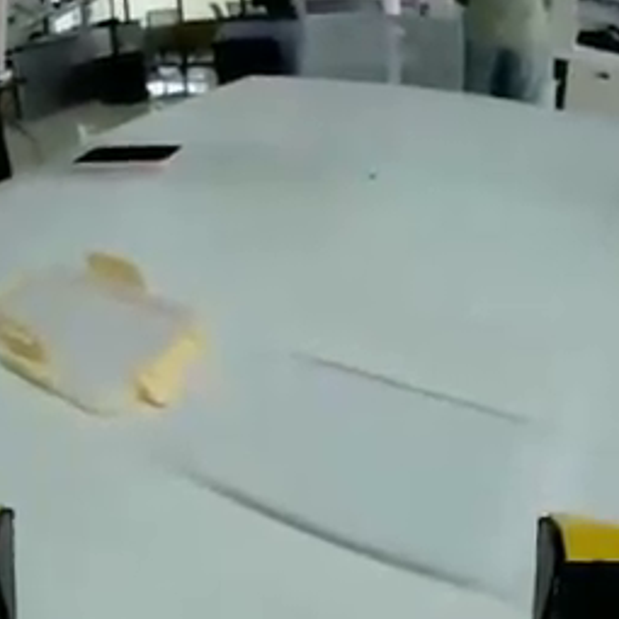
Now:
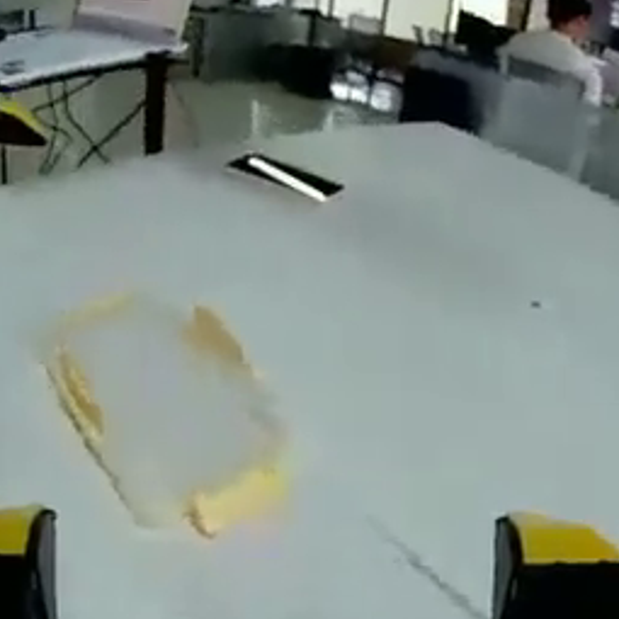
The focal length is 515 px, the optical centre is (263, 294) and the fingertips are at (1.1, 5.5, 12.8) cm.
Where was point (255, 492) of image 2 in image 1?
[185, 361]
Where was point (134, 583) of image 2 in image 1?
[107, 457]
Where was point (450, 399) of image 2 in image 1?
[326, 257]
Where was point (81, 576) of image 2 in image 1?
[61, 475]
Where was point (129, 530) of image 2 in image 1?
[94, 424]
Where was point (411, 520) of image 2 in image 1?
[325, 339]
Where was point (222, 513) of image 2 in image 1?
[166, 385]
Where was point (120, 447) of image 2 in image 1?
[64, 374]
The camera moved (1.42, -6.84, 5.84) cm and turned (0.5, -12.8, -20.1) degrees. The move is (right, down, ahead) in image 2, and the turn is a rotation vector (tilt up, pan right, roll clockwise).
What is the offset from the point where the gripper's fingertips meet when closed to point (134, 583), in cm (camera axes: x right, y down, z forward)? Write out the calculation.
Match in image 1: (107, 457)
Lens distortion: too large to triangulate
Depth ≈ 21.1 cm
Right of the camera ≈ -6.1 cm
Down from the camera ≈ 13.7 cm
Offset = (right, down, depth) − fingertips = (-6.1, 13.7, 21.1) − (1.1, 5.5, 12.8) = (-7.2, 8.2, 8.3) cm
Between the fingers? no
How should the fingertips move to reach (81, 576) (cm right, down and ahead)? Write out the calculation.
Match in image 1: (61, 475)
Lens distortion: too large to triangulate
Depth ≈ 20.8 cm
Right of the camera ≈ -8.7 cm
Down from the camera ≈ 13.5 cm
Offset = (right, down, depth) − fingertips = (-8.7, 13.5, 20.8) − (1.1, 5.5, 12.8) = (-9.8, 8.0, 8.0) cm
Between the fingers? no
